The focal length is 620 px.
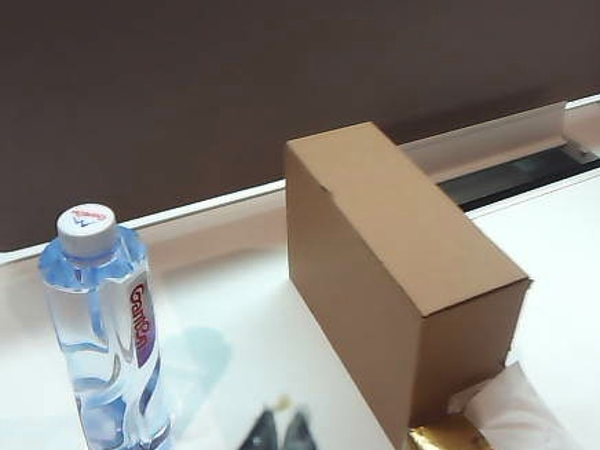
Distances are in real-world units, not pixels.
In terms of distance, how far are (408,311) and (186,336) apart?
0.883ft

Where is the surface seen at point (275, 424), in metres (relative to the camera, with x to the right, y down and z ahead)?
(-0.020, 0.168, 0.544)

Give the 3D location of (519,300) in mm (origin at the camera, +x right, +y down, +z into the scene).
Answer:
(158, 55, 445)

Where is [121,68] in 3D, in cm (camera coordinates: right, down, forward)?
(-16.9, -14.9, 59.9)

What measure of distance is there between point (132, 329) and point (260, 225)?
0.345 meters

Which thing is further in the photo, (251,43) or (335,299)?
(251,43)

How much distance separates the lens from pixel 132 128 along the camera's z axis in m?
0.644

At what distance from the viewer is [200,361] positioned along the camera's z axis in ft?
1.956

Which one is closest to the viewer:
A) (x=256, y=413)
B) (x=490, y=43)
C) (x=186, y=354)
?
(x=256, y=413)

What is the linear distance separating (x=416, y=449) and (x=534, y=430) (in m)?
0.090

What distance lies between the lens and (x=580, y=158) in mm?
877

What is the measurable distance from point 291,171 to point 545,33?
488 mm

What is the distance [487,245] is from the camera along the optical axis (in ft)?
1.494

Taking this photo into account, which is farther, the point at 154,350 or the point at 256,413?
the point at 256,413

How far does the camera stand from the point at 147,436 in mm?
498

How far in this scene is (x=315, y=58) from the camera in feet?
2.263

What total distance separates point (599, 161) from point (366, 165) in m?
0.505

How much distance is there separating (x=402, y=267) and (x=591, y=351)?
0.285 meters

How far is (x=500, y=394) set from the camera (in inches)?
19.06

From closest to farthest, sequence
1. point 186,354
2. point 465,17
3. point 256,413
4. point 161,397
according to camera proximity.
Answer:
point 161,397 → point 256,413 → point 186,354 → point 465,17

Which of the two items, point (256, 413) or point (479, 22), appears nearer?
point (256, 413)

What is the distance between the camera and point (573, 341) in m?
0.615

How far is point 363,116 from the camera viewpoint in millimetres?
776
